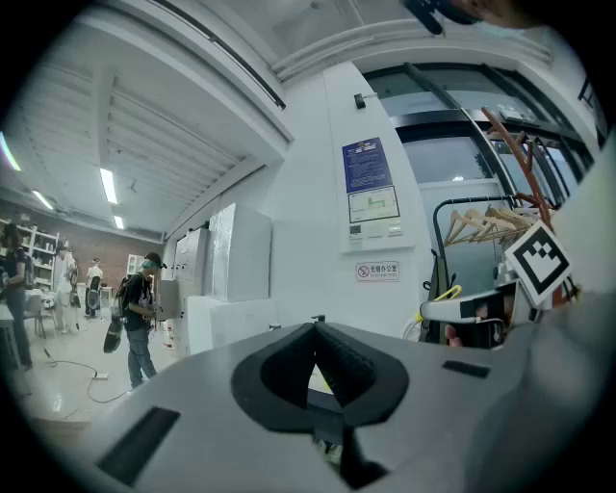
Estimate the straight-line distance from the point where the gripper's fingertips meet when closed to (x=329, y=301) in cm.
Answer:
83.8

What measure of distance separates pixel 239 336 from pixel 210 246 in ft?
2.433

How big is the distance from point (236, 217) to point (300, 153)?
92.5 cm

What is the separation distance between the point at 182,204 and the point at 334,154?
3.380m

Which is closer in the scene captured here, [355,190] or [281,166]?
[355,190]

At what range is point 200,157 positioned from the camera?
1.509 m

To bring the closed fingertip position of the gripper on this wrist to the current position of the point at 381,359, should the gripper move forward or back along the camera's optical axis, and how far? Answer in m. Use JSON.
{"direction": "back", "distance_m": 0.057}

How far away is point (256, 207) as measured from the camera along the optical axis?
4.744ft

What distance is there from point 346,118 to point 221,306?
1.796 m

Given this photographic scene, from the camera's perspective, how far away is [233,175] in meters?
1.751

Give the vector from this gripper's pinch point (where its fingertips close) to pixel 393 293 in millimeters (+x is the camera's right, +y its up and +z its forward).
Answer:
(451, -200, 612)

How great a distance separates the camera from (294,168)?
1300mm

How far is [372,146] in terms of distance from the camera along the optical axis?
902 millimetres

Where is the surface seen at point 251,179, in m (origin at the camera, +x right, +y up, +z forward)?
(-0.733, 0.853, 1.649)

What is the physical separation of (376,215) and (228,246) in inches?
37.65

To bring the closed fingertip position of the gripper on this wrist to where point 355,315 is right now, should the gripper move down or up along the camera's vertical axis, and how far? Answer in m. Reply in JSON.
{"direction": "down", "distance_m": 0.348}

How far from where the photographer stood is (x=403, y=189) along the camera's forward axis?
751 millimetres

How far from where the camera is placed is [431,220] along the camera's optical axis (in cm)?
90.3

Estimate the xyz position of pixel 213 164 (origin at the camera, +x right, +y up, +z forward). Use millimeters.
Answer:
(-1383, 1192, 1677)

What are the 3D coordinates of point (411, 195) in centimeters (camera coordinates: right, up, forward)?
(59.1, 30.3, 72.3)

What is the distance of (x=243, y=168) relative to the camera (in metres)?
1.639

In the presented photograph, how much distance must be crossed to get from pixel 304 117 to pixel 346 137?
2.894ft

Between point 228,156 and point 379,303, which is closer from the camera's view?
point 379,303

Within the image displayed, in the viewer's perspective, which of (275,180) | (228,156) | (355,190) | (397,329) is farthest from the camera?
(228,156)

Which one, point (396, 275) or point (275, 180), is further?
point (275, 180)

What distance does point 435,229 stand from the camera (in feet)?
1.991

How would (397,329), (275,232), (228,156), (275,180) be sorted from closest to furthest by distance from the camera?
(397,329) < (275,232) < (275,180) < (228,156)
